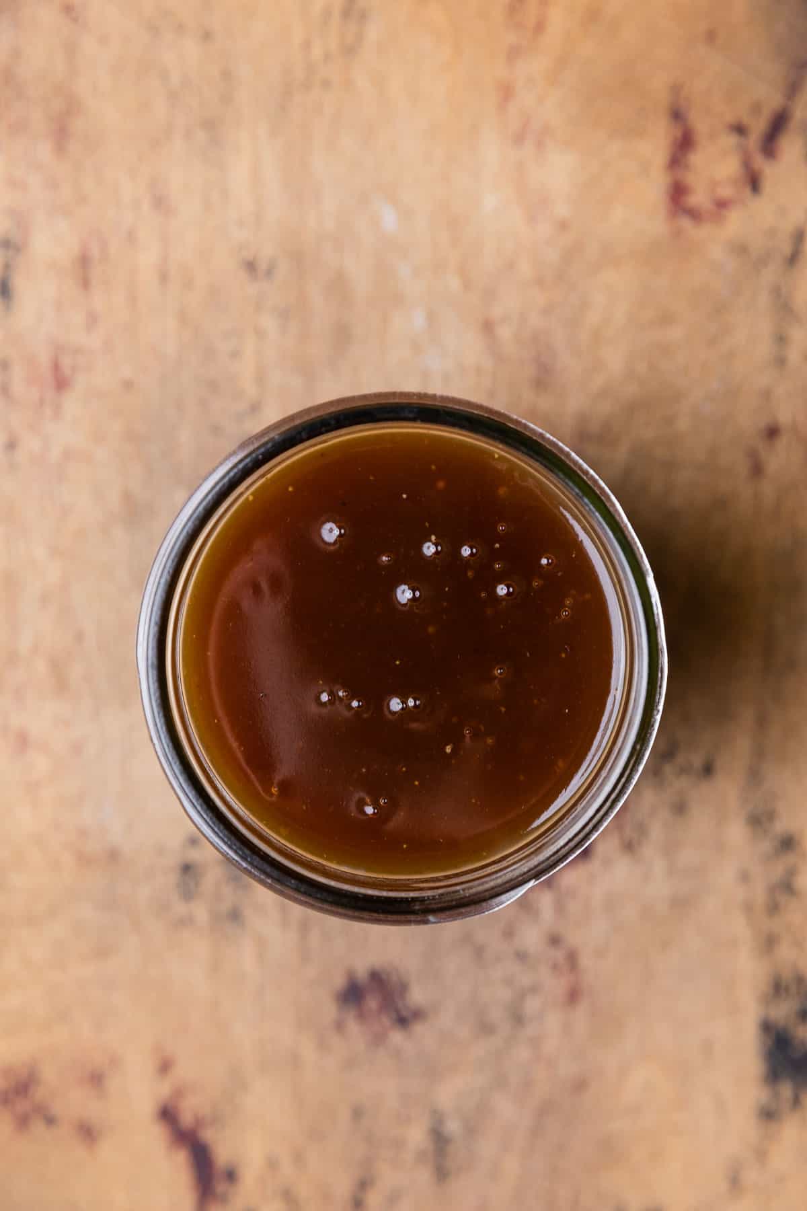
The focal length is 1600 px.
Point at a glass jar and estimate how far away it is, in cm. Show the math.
Location: (427, 887)
Edge pixels: (140, 679), (663, 672)
Size in the image = √((663 − 140)² + (679 − 672)²) = 523 px
Real size ≈ 8.3 cm
Distance from the camera = focal length × real size ÷ size in the image = 1600 × 8.3 ÷ 523 = 25.4 cm
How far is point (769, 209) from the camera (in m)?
0.28
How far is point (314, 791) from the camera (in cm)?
25.5
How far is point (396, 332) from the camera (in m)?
0.28
